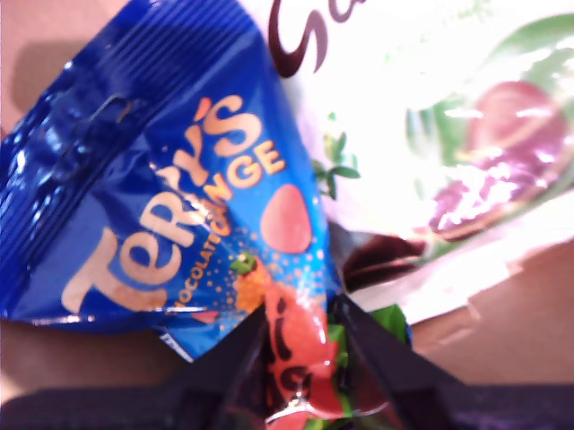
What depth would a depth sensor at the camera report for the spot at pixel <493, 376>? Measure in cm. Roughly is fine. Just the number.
17
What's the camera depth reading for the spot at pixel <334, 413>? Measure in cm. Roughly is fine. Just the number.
10
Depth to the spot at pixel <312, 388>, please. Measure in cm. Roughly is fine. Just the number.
10
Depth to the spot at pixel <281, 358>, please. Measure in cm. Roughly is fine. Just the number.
10
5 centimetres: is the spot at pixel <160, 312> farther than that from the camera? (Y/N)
Y
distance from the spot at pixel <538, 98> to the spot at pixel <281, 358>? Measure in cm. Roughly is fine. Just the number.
9
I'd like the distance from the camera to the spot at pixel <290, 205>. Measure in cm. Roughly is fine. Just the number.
10
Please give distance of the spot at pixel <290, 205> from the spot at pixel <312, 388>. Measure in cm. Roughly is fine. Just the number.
4
